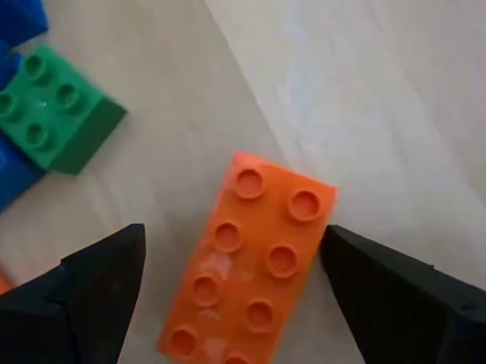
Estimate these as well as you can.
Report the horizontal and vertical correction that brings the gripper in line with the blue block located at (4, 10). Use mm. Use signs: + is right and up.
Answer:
-80, 70
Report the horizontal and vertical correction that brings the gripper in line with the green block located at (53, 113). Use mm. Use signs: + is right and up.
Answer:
-59, 38
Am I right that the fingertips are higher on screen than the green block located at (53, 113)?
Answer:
no
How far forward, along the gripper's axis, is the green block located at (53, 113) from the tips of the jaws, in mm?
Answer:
10
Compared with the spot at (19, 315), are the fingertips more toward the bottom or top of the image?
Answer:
top
